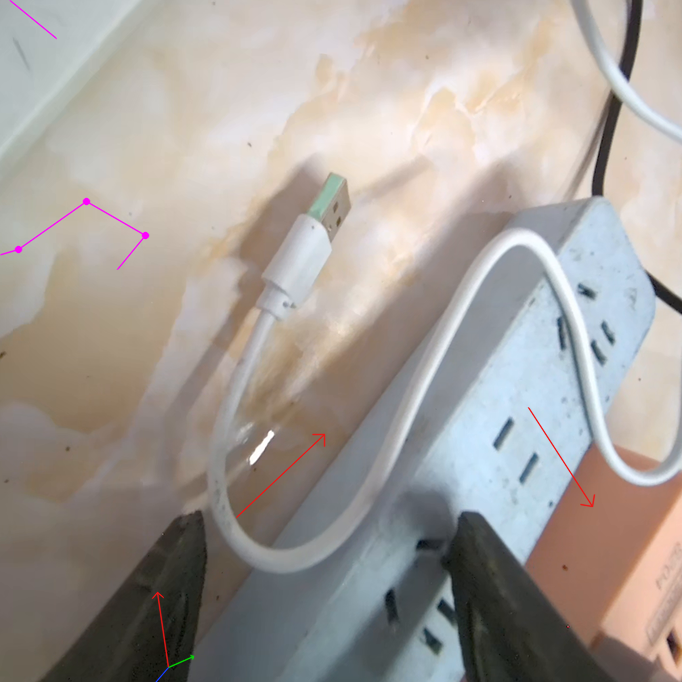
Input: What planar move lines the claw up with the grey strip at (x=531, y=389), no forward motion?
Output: right: 5.0 centimetres; up: 2.0 centimetres
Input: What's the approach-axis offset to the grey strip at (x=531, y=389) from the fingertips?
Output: approximately 2.3 centimetres
